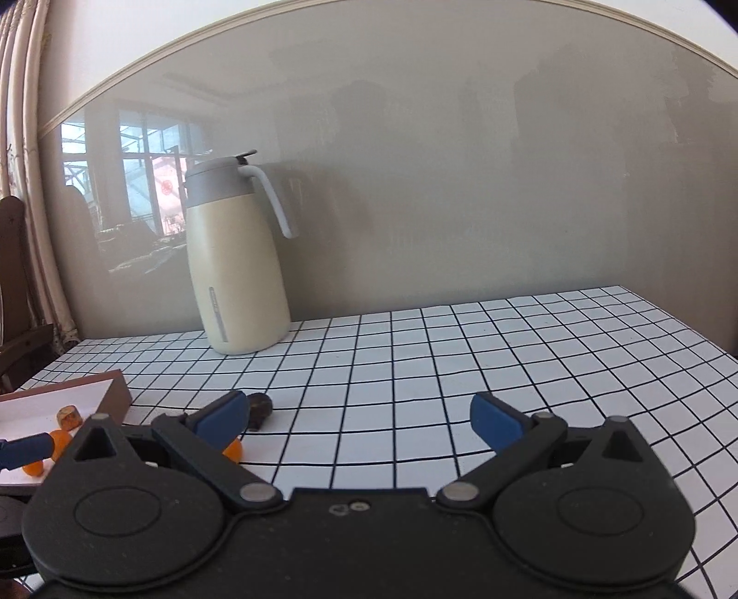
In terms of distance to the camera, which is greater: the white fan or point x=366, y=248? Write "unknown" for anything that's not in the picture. unknown
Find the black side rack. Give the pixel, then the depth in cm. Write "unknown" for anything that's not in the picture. unknown
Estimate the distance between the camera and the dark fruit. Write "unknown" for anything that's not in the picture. 29.3cm.
